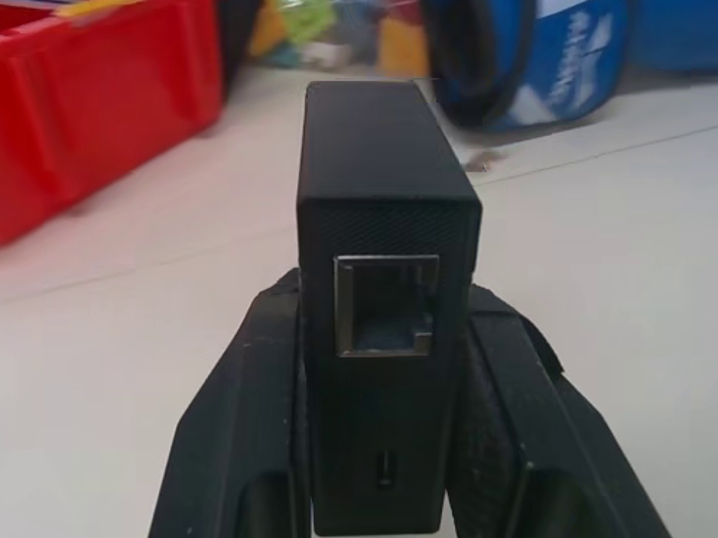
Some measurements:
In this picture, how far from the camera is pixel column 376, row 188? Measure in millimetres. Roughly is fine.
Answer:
63 mm.
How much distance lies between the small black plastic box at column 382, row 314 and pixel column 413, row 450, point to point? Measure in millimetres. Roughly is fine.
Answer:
20 mm.
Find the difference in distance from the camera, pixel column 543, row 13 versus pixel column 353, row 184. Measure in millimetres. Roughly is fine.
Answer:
197 mm.
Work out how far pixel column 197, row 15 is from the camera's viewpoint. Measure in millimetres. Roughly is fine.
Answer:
288 mm.
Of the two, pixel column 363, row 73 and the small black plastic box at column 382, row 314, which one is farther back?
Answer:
Pixel column 363, row 73.
